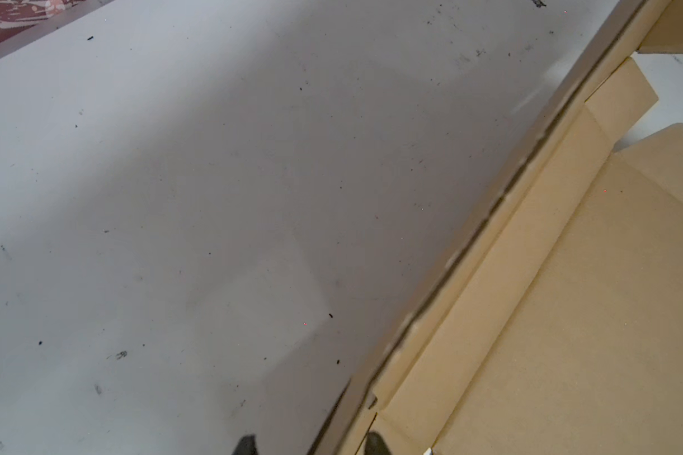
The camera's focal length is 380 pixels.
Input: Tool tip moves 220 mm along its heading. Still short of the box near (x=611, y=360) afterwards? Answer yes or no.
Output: No
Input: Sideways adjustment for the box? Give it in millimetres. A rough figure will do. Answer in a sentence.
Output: The side-to-side move that centers the gripper on the box is 216 mm to the right.
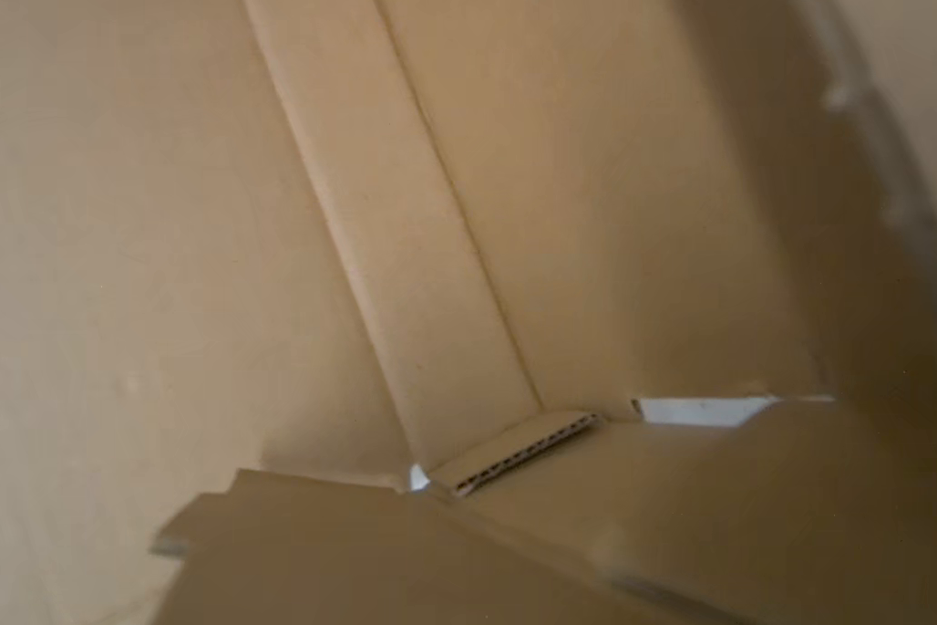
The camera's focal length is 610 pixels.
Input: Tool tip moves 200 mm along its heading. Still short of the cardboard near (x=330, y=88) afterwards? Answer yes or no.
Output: No
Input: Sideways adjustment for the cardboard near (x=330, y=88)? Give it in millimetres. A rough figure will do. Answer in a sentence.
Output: The side-to-side move that centers the gripper on the cardboard near (x=330, y=88) is 36 mm to the left.
